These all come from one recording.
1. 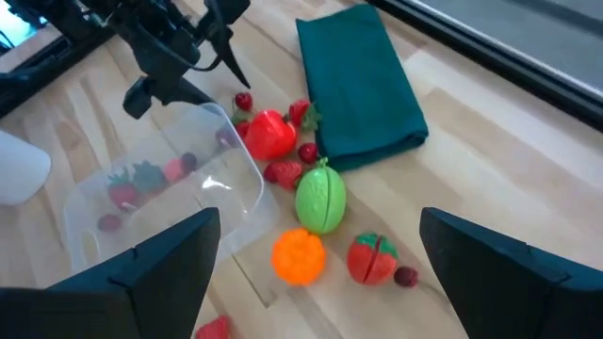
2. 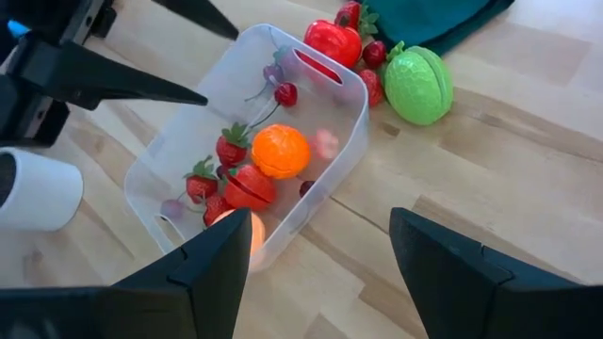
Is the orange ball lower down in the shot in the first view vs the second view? yes
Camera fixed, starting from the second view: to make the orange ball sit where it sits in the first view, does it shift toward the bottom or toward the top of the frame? toward the bottom
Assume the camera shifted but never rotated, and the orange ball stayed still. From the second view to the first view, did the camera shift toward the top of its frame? yes
